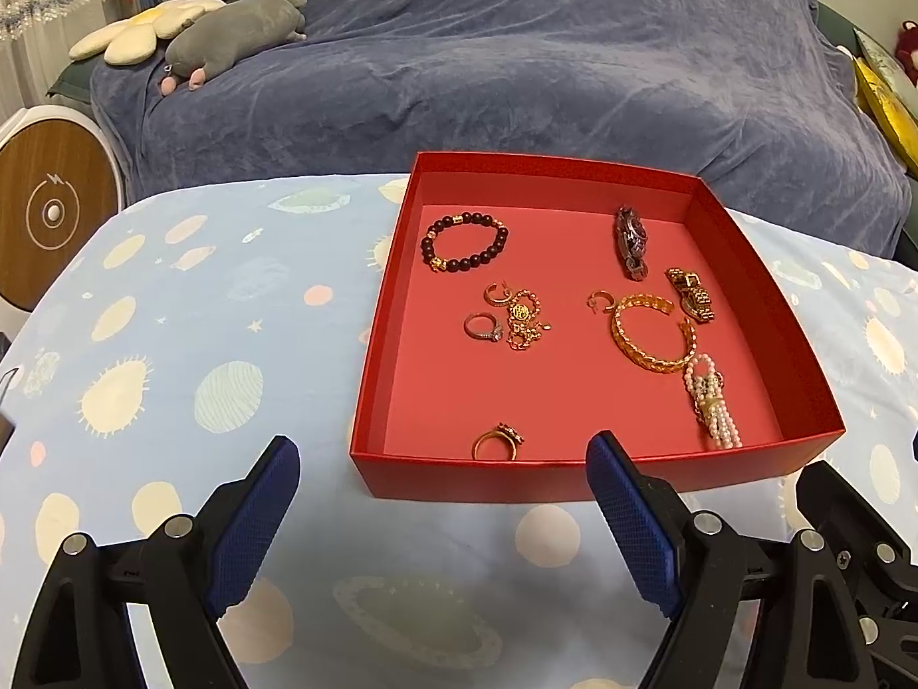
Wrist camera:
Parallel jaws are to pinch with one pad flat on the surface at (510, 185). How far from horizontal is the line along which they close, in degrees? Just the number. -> 4
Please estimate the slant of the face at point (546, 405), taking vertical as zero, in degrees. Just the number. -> 88
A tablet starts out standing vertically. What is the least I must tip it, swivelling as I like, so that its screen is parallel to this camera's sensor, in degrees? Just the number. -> 52
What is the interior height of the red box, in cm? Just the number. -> 4.6
